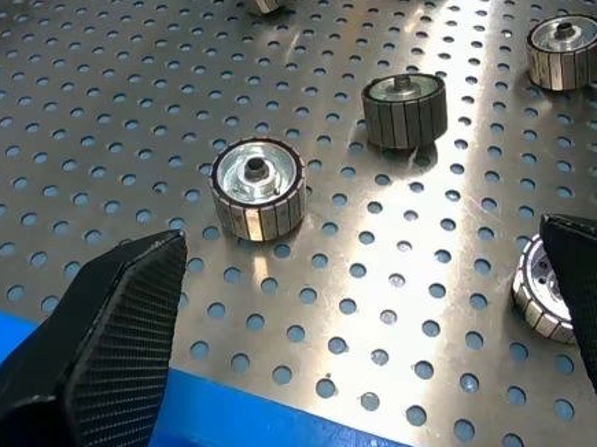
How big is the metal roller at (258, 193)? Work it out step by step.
True size: about 4.1 cm
Edges: (258, 139), (258, 240)
Apparent size = 240 - 139 = 101 px
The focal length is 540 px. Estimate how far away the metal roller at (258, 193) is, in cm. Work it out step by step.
Depth = focal length * true size / apparent size = 540 * 4.1 / 101 = 21.9 cm
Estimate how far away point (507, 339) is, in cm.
19.1
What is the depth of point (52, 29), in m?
0.31
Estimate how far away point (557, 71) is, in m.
0.26
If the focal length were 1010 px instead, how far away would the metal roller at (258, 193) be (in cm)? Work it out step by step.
Depth = focal length * true size / apparent size = 1010 * 4.1 / 101 = 41.0 cm
